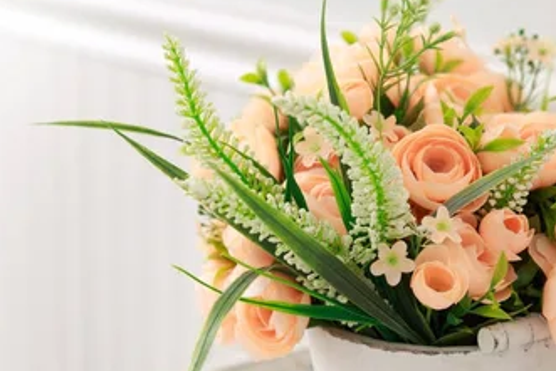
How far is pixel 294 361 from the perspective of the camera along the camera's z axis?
49.3 inches

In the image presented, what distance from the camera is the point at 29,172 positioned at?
1.83m

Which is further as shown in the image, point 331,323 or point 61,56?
point 61,56

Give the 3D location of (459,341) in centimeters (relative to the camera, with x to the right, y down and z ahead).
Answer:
(12, 10, 87)

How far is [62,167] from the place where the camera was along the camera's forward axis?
5.82 ft

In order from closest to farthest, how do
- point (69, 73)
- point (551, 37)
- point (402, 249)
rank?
1. point (402, 249)
2. point (551, 37)
3. point (69, 73)

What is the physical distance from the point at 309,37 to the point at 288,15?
6 cm

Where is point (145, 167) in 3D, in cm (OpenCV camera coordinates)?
(-16, -2, 165)

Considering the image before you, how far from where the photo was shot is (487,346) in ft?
2.76

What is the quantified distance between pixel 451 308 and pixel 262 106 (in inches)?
7.8

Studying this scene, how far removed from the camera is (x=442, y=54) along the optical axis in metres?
0.96

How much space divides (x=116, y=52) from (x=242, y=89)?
0.78ft

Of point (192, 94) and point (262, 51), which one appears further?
point (262, 51)

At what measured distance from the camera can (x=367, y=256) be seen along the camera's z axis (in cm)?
82

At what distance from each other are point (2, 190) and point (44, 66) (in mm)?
211

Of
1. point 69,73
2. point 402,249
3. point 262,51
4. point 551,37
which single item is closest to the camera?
point 402,249

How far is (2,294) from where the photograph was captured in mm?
1910

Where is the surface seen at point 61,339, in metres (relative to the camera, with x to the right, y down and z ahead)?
(-0.30, 0.21, 1.81)

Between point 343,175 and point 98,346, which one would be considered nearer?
point 343,175

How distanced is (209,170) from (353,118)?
0.38 ft

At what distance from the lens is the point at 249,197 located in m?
0.79

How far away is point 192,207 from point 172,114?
0.11 m

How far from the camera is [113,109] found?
1692 mm
